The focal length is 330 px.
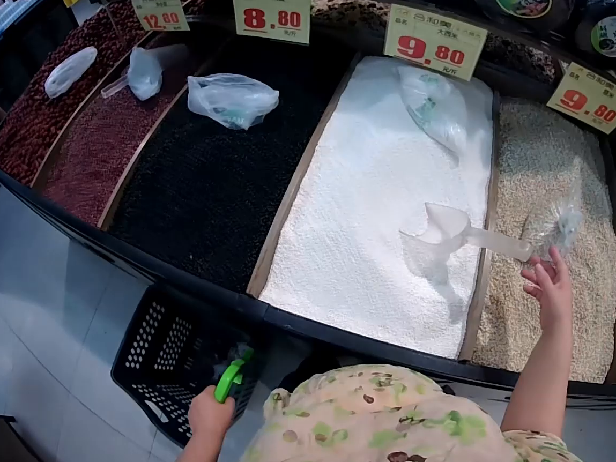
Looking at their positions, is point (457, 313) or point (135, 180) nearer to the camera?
point (457, 313)

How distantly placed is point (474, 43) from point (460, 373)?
0.67 meters

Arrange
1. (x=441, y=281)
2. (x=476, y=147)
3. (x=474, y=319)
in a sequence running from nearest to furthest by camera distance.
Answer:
(x=474, y=319) < (x=441, y=281) < (x=476, y=147)

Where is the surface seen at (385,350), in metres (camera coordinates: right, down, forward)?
(0.129, 0.209, 0.530)

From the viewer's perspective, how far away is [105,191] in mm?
719

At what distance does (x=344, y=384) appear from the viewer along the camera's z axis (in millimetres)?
395

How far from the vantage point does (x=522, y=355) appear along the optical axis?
19.93 inches

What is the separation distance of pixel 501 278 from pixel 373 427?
444 millimetres

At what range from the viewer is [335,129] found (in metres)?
0.71

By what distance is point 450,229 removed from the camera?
0.59 metres

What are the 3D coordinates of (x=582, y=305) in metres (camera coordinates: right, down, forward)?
(0.592, 0.172, 0.517)

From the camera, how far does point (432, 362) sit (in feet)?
1.66

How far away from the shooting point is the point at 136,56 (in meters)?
0.81

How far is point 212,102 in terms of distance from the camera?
0.69m

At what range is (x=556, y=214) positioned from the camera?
0.53 meters

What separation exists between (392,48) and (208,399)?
0.83 m

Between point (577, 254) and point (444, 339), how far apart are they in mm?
385

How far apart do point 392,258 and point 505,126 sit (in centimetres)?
51.3

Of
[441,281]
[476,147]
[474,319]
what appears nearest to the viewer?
[474,319]

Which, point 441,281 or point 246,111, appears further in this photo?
point 246,111

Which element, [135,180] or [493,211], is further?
[135,180]

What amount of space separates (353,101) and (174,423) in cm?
100.1

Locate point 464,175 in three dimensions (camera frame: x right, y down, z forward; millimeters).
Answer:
(325, -115, 622)
